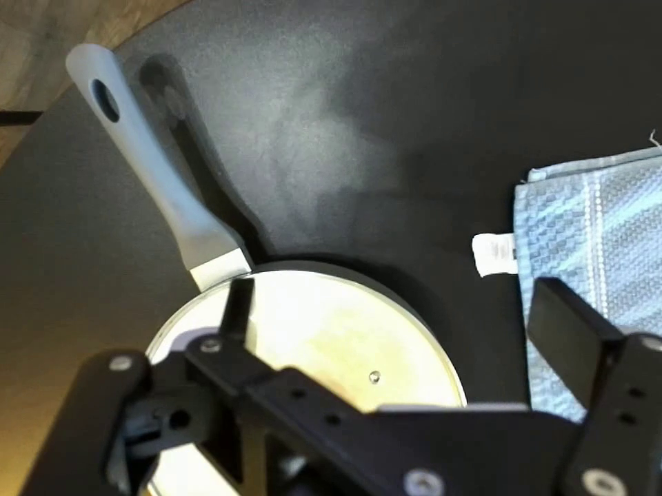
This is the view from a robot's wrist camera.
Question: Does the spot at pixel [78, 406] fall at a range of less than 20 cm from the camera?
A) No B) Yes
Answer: B

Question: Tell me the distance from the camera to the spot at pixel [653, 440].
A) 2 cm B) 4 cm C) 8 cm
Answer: C

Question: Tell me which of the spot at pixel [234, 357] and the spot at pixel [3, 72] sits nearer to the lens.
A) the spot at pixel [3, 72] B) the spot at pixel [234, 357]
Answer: B

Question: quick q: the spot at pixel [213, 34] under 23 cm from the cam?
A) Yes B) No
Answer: B

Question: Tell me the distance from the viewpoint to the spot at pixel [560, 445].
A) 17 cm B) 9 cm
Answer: B

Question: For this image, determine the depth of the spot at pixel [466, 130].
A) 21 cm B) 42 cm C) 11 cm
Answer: B

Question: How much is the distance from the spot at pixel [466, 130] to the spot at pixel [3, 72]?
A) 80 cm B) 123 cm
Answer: B

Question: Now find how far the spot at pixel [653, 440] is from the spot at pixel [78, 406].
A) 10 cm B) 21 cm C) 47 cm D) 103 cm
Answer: A

